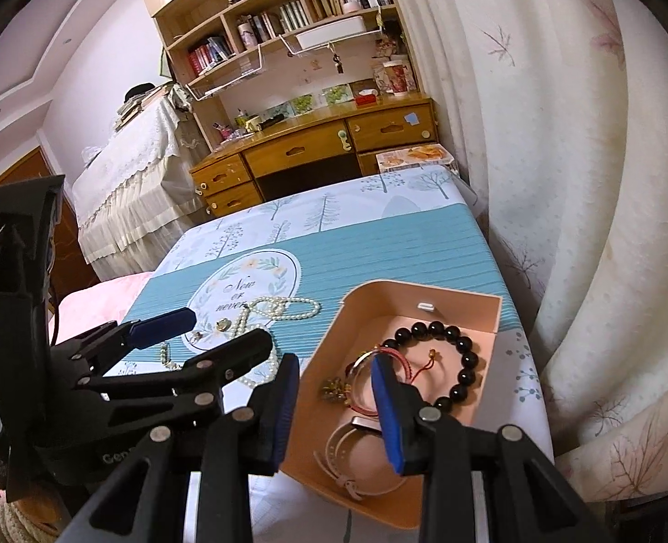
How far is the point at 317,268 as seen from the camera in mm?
373

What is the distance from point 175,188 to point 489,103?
146.7 cm

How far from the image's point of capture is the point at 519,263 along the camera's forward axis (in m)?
0.413

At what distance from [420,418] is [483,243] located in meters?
0.296

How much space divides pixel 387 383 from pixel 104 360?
15.6 cm

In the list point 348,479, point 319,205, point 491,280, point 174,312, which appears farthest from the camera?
point 319,205

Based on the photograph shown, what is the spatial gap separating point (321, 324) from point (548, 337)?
273mm

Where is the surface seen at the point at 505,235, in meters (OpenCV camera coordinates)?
(0.300, -0.067, 0.424)

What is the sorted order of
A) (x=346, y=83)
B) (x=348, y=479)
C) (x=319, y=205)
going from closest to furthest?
1. (x=348, y=479)
2. (x=319, y=205)
3. (x=346, y=83)

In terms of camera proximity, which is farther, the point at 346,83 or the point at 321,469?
the point at 346,83

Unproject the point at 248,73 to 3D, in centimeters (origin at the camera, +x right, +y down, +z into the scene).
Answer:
(-42.8, -100.2, 110.5)

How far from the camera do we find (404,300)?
248 millimetres

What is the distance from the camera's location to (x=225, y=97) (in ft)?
4.684

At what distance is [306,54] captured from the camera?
1.048 meters

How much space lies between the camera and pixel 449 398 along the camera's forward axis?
0.179 metres

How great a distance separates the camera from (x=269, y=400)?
84 millimetres

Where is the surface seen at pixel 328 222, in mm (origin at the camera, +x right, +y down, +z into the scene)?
(-9, -81, 459)

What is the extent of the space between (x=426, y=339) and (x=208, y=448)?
213 mm

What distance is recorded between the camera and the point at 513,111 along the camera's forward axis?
0.275 meters

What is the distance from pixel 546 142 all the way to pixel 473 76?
0.943 feet

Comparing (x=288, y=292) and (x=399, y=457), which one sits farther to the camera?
(x=288, y=292)

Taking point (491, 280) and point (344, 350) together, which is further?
point (491, 280)

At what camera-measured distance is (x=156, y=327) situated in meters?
0.167
